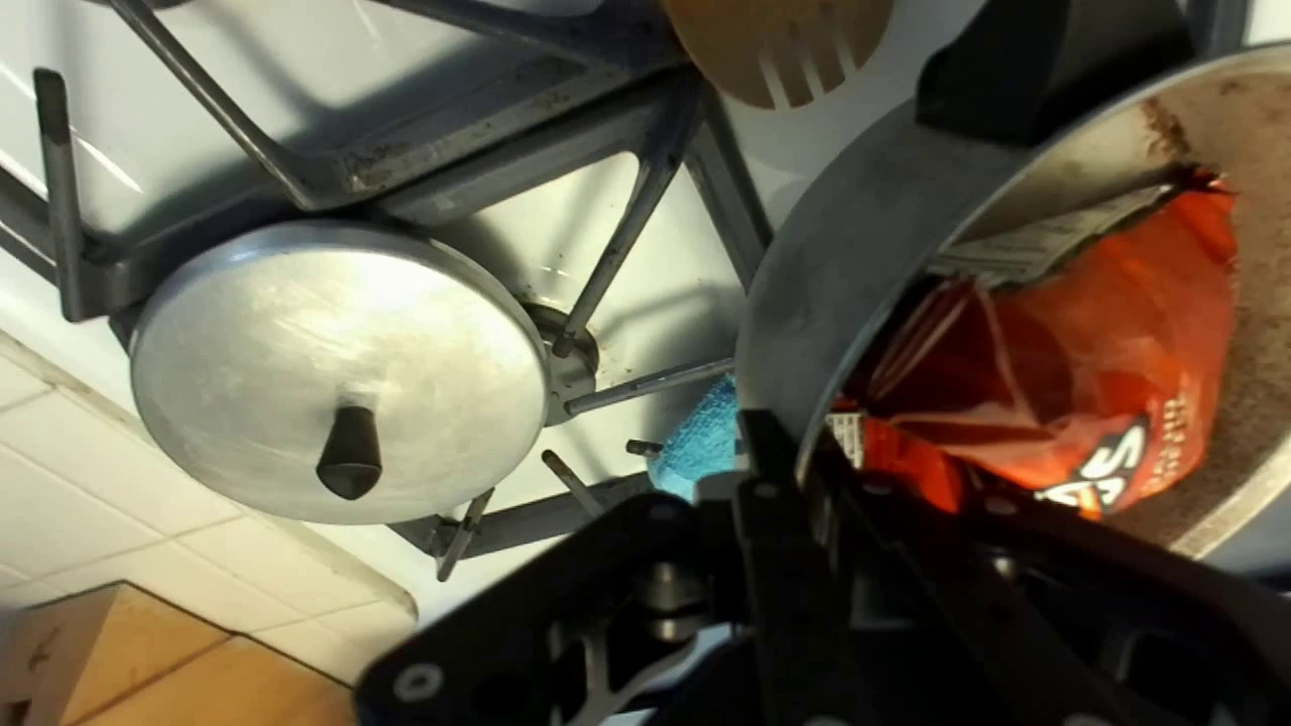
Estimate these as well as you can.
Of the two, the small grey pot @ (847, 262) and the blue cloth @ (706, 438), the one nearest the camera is the small grey pot.
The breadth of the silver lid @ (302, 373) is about 14.6 cm.
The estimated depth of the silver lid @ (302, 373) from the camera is 26.7 cm.
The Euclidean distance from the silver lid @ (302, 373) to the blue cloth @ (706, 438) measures 15.7 cm.
